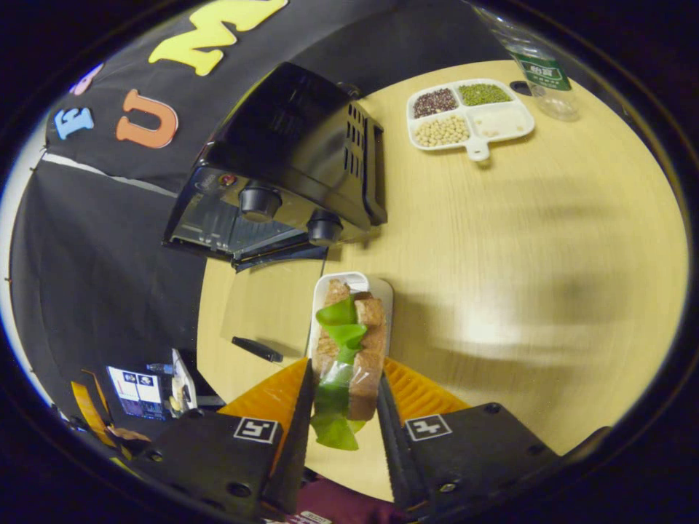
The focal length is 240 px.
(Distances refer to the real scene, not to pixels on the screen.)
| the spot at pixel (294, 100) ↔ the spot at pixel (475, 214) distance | 21.8 cm |
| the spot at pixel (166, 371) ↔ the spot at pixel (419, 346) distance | 138.3 cm |
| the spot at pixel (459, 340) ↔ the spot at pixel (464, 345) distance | 0.7 cm |
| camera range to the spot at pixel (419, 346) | 19.8 cm |
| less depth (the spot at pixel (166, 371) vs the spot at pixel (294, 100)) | The spot at pixel (294, 100) |
